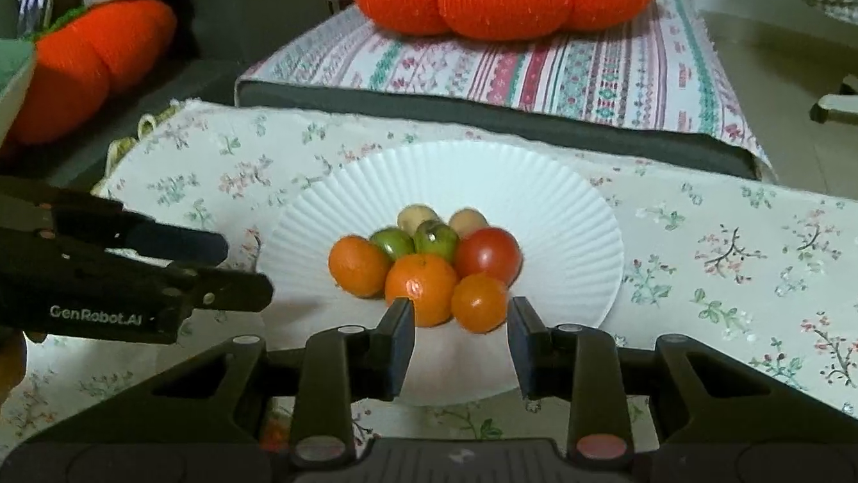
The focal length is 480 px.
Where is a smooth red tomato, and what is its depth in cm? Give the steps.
Pixel: (490, 252)
Edges: (456, 250), (521, 259)
Span in pixels = √((521 - 456)² + (259 - 250)²) = 66 px
Actual span ≈ 3.7 cm
Depth = focal length · actual span / span in pixels = 480 · 3.7 / 66 = 26.9 cm
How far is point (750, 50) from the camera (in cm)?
150.5
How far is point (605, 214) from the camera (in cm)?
27.6
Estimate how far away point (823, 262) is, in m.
0.282
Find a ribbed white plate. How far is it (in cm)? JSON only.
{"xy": [565, 226], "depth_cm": 29.0}
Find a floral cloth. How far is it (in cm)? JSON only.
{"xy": [821, 292], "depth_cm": 26.1}
